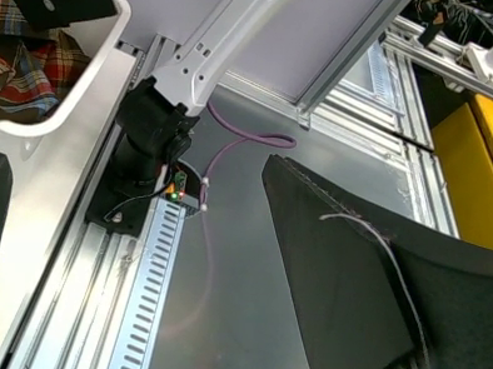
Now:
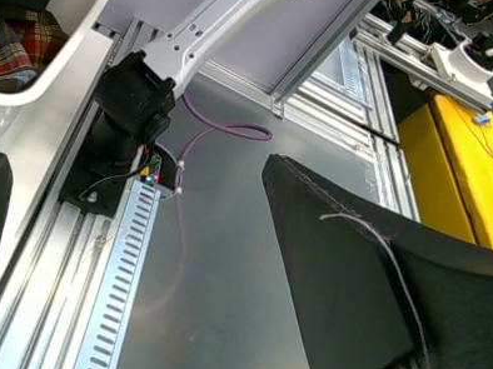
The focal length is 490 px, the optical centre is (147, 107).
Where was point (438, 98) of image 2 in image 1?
[479, 97]
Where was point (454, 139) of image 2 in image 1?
out of view
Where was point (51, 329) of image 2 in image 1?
[79, 350]
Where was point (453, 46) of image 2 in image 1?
[490, 46]
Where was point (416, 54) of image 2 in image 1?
[450, 55]
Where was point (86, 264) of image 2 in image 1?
[113, 283]
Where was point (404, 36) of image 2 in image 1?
[437, 38]
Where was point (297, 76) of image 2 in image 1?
[324, 85]
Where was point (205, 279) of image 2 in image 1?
[232, 297]
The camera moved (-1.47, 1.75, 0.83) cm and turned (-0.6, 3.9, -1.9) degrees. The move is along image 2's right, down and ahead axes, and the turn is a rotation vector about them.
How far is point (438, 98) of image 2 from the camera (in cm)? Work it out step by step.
In image 1: (479, 97)
Lens distortion: too large to triangulate
Depth by eye ≈ 223.7 cm
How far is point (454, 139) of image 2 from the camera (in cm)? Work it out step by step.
In image 1: out of view, so can't triangulate
Depth by eye ≈ 203.7 cm
